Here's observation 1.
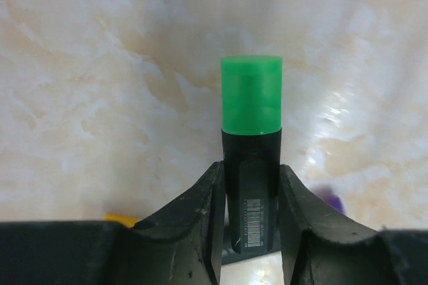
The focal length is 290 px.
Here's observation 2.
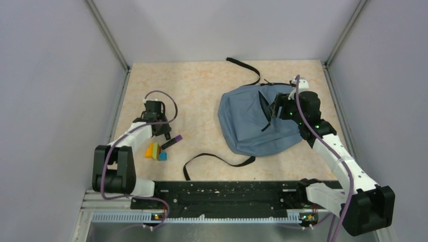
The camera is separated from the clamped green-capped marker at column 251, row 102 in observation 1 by 11.7 cm.
